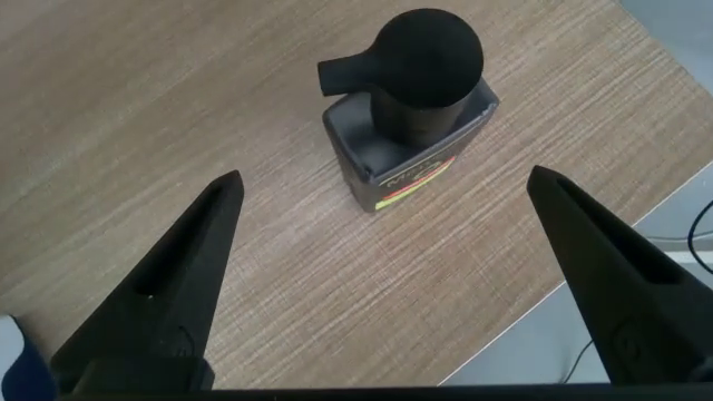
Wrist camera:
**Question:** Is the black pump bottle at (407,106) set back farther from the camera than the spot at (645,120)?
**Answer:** no

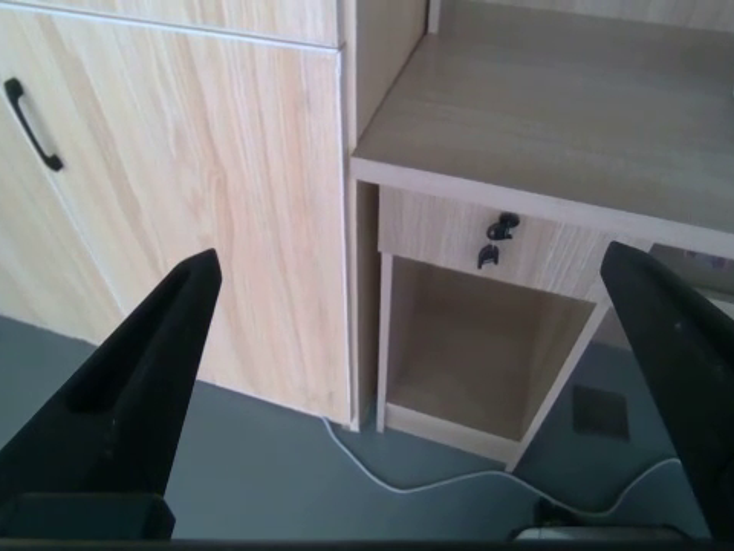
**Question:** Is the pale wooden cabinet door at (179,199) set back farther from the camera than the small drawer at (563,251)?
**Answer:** yes

